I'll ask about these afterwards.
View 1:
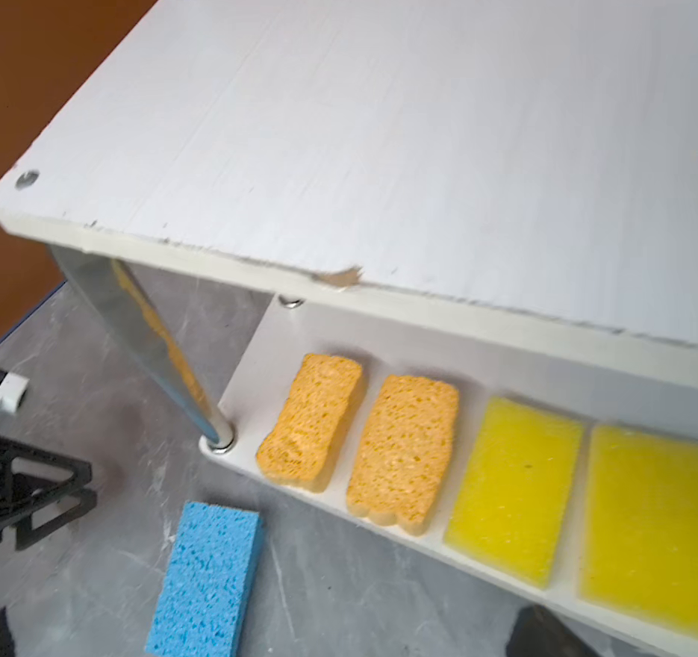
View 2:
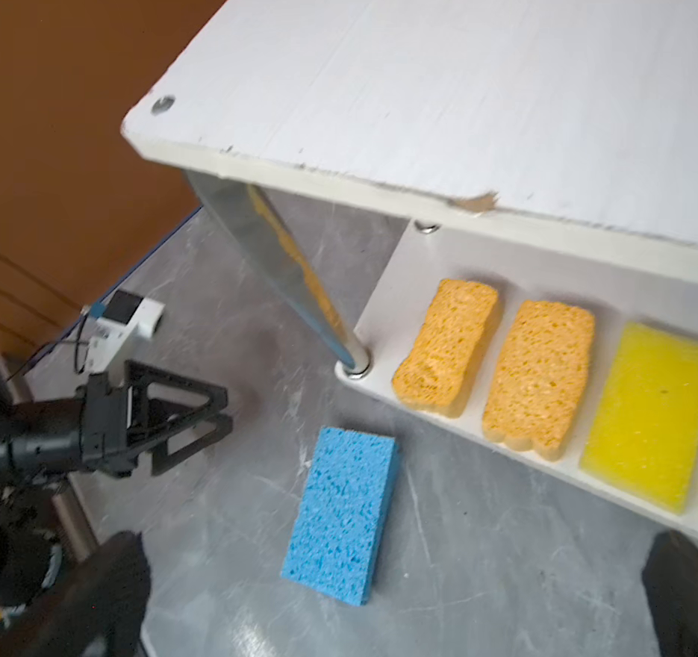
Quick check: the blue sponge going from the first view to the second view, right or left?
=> Right.
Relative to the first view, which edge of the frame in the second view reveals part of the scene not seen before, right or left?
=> Left.
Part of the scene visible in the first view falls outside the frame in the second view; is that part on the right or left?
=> Right.
